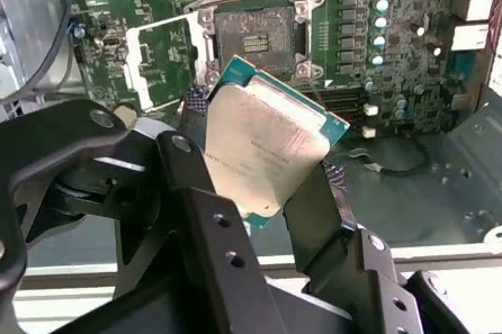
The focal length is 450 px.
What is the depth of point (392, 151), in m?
0.365
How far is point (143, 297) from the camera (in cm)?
7.1
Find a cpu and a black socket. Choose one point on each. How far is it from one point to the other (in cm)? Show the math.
Cpu: pixel (263, 145), depth ≈ 14.4 cm
Black socket: pixel (259, 25), depth ≈ 33.3 cm
Difference across the image ≈ 10.6 cm
Depth difference = 33.3 − 14.4 = 18.9 cm
Total distance = √(difference across the image² + depth difference²) = √(10.6² + 18.9²) = 21.7 cm
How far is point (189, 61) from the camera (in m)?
0.353
